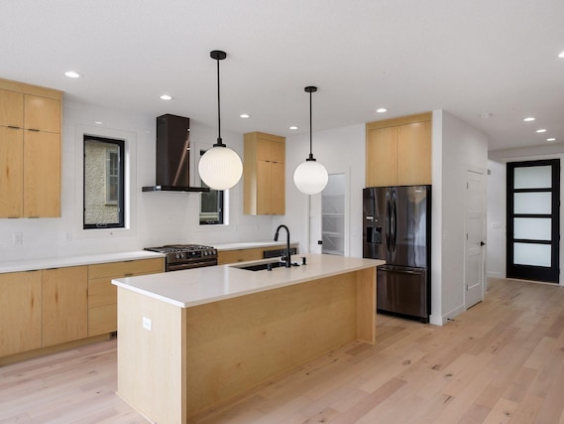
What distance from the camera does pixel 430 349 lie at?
155 inches

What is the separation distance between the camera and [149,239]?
16.4 feet

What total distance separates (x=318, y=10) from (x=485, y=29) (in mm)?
1204

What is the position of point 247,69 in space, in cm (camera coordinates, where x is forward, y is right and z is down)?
(334, -31, -127)

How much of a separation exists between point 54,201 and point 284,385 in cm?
299

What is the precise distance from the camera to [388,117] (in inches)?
202

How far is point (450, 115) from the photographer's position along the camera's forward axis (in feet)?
16.1

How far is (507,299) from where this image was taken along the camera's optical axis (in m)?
6.13

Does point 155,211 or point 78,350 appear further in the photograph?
point 155,211

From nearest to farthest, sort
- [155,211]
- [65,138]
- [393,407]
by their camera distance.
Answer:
[393,407] → [65,138] → [155,211]

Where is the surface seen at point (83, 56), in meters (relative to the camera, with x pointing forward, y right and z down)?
(3.05, -1.62, -1.27)

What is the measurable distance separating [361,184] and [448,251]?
4.92ft

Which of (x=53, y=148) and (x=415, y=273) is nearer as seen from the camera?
(x=53, y=148)

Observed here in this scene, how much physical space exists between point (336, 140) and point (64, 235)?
12.9 feet

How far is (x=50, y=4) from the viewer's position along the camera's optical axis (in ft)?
7.49

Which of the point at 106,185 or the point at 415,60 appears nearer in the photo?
the point at 415,60

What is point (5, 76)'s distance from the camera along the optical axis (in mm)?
3498

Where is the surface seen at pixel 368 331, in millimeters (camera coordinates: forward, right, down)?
(4070, 931, 1284)

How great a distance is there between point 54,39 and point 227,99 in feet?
6.16

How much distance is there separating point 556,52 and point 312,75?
1958 millimetres

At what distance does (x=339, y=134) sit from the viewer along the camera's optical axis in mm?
5804

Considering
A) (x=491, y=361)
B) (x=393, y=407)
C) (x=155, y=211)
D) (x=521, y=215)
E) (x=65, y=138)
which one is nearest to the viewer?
(x=393, y=407)

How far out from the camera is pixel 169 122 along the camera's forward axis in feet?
16.2
